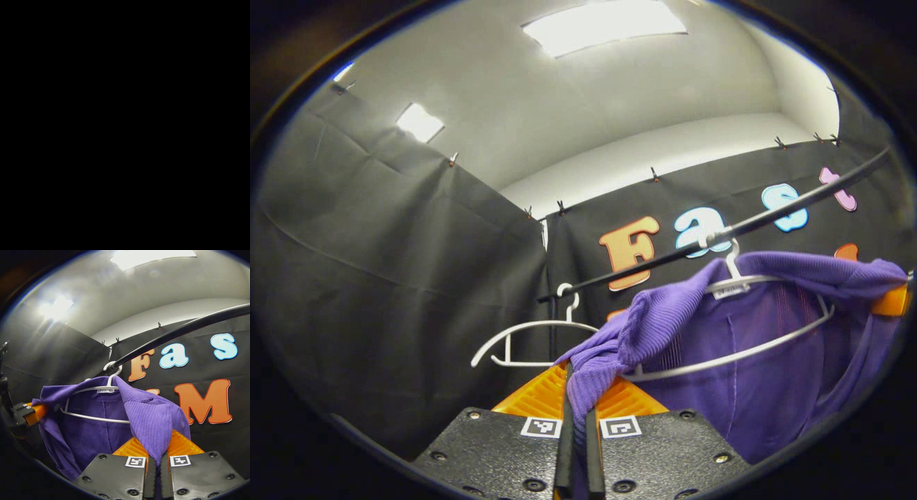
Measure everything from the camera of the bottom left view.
Euclidean distance the rail at (196, 325) to the spot at (164, 441):
18cm
the spot at (155, 295) → the spot at (120, 357) length:
138cm
the spot at (120, 357) depth from viewpoint:
124cm
viewer distance to the rail at (196, 325):
13cm
spatial distance the spot at (124, 320) to the spot at (232, 415):
239cm
the spot at (124, 320) depth:
207cm
distance camera to the spot at (155, 295):
138cm
depth order the spot at (125, 312) vs the spot at (158, 319) - farther:
the spot at (125, 312)
